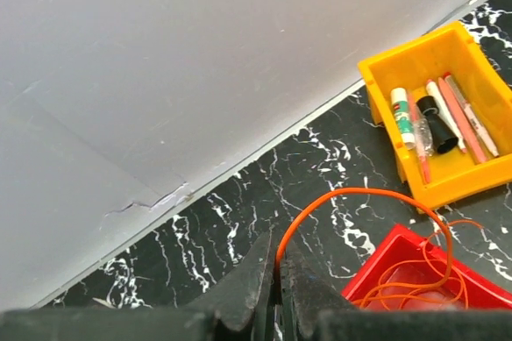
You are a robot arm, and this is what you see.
If you counted objects on each side of the photo's vertical midline, which side's count, left or right, would leave out the yellow bin @ (445, 52)? Left.
Placing a thin print of this photo face up on a lightbox and looking down, which side would the yellow bin @ (445, 52) appear on: right or left? Right.
